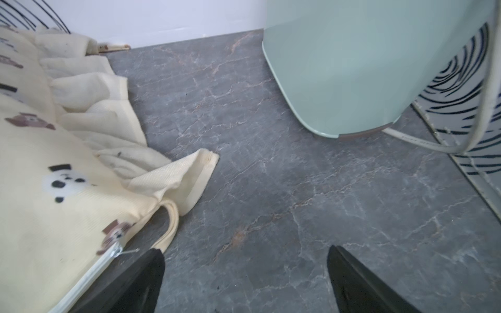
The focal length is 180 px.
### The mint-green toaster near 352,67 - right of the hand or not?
Yes

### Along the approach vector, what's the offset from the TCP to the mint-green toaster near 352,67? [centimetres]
Around 9.7 cm

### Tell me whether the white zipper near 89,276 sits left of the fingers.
Yes

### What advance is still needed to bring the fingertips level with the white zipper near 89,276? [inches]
Around 0.6 in

